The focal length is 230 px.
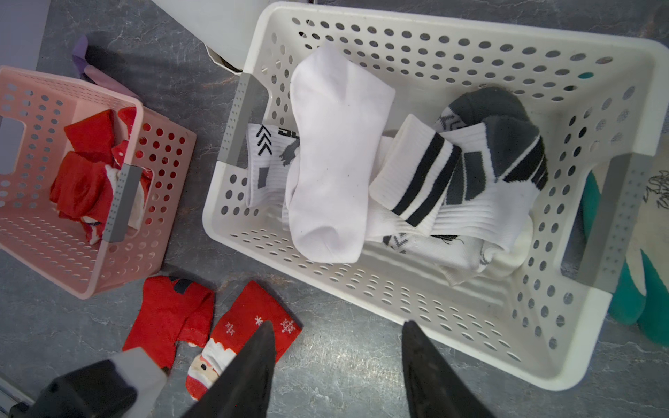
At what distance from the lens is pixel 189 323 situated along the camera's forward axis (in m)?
0.293

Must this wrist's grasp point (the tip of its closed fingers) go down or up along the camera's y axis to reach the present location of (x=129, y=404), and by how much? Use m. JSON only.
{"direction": "down", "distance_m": 0.046}

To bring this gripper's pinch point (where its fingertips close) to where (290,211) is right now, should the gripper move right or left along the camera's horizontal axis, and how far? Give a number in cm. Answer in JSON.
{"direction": "left", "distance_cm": 4.1}

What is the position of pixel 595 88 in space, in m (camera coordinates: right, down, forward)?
(0.194, -0.080, 0.175)

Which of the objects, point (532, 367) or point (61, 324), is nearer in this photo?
point (532, 367)

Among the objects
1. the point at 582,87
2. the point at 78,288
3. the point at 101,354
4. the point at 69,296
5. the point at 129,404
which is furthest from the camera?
the point at 69,296

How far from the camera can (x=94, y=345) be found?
346mm

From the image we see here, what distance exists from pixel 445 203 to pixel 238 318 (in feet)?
0.829

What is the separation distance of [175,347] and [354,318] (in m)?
0.241

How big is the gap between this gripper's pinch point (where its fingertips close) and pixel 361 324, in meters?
0.175

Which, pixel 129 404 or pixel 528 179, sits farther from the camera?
pixel 528 179

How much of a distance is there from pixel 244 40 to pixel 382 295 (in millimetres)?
270

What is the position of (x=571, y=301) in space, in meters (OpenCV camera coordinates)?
(0.150, 0.058, 0.149)

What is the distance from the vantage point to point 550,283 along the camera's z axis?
0.559 ft

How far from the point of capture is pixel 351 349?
0.254 m

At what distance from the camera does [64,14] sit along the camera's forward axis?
41.3 centimetres

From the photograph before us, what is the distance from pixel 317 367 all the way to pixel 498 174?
254mm

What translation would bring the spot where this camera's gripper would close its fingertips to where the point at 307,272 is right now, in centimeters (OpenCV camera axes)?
(-2.4, 0.3, 9.9)

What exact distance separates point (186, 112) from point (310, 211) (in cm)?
26.4

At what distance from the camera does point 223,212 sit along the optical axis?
0.229 meters

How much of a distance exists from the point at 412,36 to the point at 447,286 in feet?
0.696

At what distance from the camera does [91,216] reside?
33.1cm

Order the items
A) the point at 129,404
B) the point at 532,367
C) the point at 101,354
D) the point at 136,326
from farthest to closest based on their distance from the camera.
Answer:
the point at 101,354
the point at 136,326
the point at 532,367
the point at 129,404

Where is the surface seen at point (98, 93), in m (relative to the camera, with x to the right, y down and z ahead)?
(-0.295, -0.126, 0.290)

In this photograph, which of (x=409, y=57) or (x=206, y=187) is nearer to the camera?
(x=409, y=57)

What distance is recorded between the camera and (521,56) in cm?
17.3

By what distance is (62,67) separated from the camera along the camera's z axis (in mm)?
408
